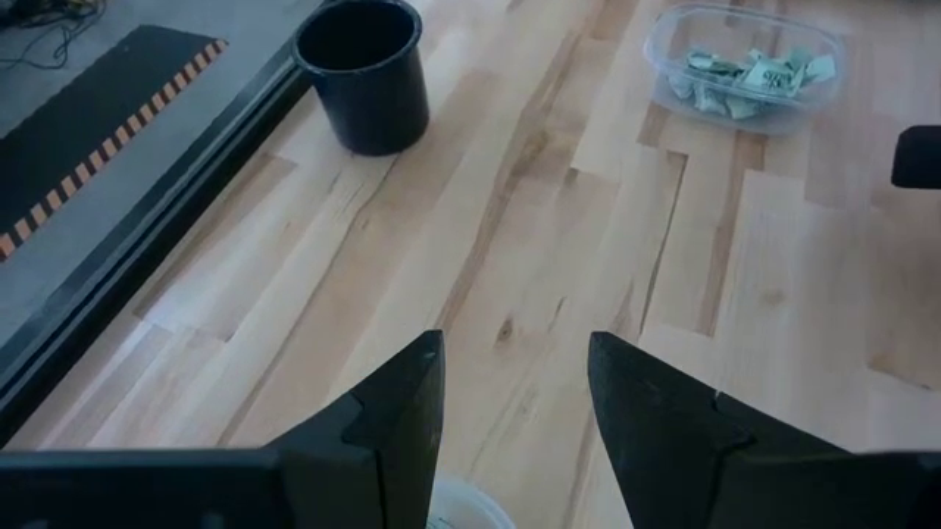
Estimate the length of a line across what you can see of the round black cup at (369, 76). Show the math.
Actual size ≈ 8.4 cm
Endpoints: (313, 81), (422, 72)
Size in pixels = √((422 - 313)² + (81 - 72)²) = 109 px
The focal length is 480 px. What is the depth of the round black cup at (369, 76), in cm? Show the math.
Distance = focal length · actual size / size in pixels = 480 · 8.4 / 109 = 37.0 cm
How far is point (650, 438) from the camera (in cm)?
7.6
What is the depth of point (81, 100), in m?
1.870
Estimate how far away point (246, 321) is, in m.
0.342
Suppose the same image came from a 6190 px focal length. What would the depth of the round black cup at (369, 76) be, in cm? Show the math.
Distance = focal length · actual size / size in pixels = 6190 · 8.4 / 109 = 477.0 cm
